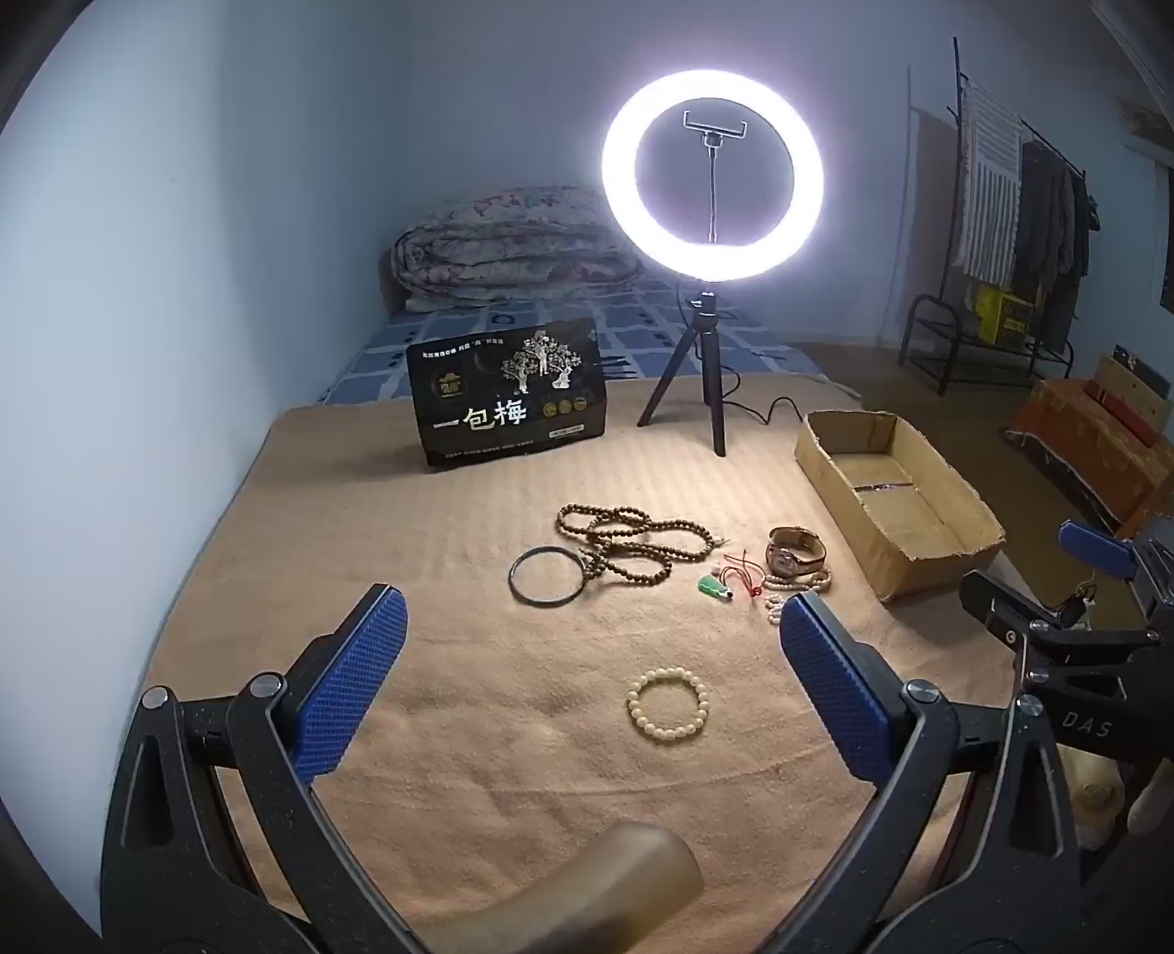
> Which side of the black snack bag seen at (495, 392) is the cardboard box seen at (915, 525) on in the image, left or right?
right
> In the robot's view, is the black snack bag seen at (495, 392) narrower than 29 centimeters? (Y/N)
Y
